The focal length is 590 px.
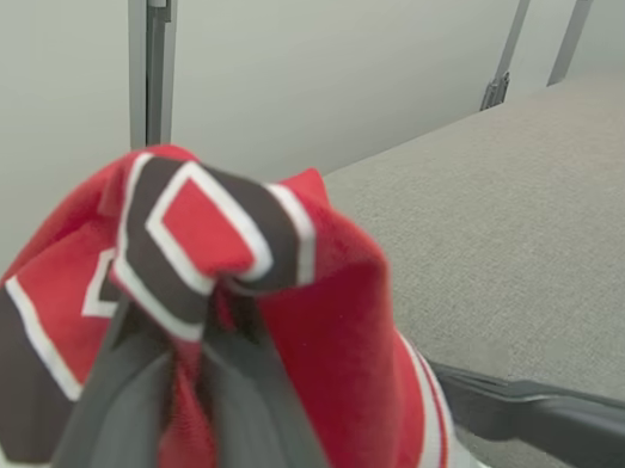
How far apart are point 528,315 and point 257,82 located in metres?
0.529

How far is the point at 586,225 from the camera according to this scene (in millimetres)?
580

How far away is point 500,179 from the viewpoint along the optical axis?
64.4cm

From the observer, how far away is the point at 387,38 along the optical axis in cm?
106.0

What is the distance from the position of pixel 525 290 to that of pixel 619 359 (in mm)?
78

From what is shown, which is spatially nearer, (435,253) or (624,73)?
(435,253)

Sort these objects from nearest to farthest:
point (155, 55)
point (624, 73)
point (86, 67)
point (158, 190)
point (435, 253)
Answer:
point (158, 190) < point (435, 253) < point (86, 67) < point (155, 55) < point (624, 73)

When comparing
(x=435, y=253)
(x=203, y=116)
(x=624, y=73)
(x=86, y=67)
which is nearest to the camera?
(x=435, y=253)

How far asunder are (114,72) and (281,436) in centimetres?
64.8

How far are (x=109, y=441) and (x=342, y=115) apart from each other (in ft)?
3.376

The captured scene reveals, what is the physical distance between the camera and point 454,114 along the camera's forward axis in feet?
4.661

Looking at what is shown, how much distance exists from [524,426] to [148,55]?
2.099 ft

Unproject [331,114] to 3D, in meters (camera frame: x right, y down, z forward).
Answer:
(0.030, -0.210, 1.034)

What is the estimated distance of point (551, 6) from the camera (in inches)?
54.35

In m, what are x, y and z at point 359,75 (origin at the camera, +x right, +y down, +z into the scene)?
(0.078, -0.277, 1.045)

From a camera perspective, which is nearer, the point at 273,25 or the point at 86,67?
the point at 86,67

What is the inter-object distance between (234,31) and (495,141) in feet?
1.164

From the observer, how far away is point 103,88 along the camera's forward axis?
63.5cm

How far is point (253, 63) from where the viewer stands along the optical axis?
82.5cm

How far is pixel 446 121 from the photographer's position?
1.408 m

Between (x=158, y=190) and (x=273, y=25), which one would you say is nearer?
(x=158, y=190)

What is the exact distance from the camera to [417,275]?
502 millimetres

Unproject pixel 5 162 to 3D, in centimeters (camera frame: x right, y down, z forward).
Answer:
(-32.5, -7.6, 57.4)
